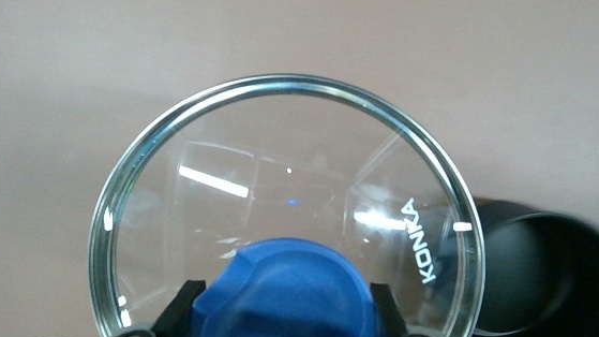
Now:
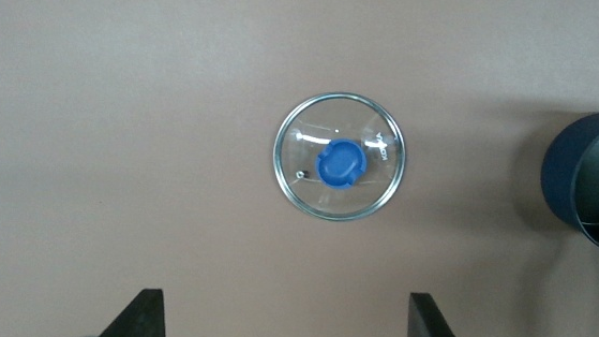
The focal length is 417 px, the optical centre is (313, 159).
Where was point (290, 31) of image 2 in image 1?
[149, 54]
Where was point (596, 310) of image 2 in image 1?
out of view
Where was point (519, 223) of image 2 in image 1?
hidden
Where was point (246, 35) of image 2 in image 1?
[96, 52]
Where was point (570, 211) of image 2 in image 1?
hidden
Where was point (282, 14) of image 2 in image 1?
[141, 32]
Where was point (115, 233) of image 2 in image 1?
out of view
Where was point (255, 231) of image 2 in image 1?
[79, 293]
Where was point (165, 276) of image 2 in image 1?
out of view
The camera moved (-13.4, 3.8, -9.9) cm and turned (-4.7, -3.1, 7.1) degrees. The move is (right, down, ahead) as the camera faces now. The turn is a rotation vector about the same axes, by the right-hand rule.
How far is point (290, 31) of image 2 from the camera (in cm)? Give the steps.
Same point in image 1: (149, 54)
Lens distortion: small
With the camera's turn undone = (149, 54) rotated by (4.7, 3.1, -7.1) degrees = (157, 39)
Disparity in x = 157 - 290 = -133 px
Pixels from centre = 157 - 313 = -156 px
Depth = (focal length · move right - pixels from centre · move ahead) / disparity = (417 · (-13.4) - (-156) · (-9.9)) / (-133) = (-5587.8 - 1544.4) / (-133) = -7132.2 / (-133) = 53.6 cm
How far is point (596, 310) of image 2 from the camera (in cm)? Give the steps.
Same point in image 1: out of view, so can't triangulate
Depth ≈ 57.6 cm
